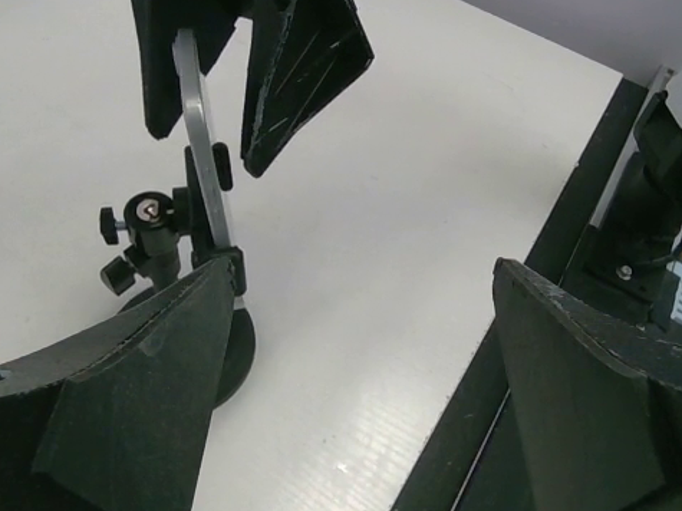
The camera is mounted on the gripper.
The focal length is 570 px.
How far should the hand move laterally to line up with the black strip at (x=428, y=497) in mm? Right by 44 mm.
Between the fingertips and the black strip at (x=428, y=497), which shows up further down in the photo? The black strip at (x=428, y=497).
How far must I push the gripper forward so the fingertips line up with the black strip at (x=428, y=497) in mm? About 9 mm.
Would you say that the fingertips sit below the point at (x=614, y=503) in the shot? No.
